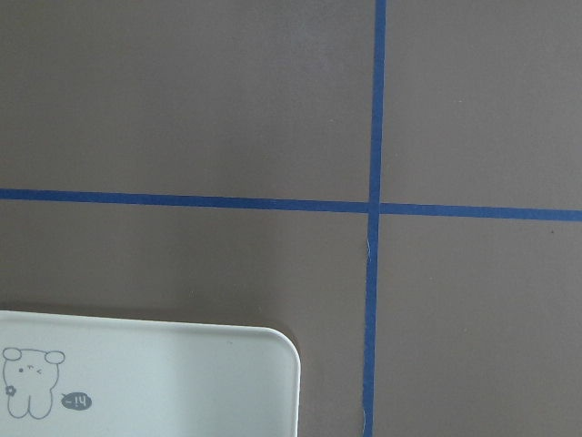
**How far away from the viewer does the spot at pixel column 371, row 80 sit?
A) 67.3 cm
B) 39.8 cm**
B

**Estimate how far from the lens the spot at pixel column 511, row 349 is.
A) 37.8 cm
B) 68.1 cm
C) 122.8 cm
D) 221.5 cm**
A

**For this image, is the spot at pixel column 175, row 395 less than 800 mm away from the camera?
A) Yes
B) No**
A

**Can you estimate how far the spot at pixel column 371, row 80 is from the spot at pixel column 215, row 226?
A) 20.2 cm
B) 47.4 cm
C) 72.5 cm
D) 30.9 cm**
A

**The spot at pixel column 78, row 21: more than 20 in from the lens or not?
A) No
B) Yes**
A

